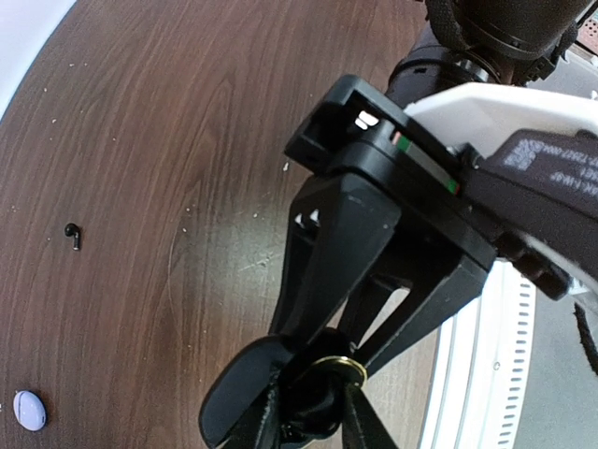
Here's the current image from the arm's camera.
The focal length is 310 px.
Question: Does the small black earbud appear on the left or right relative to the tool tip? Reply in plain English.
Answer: Relative to the end effector, the small black earbud falls on the left.

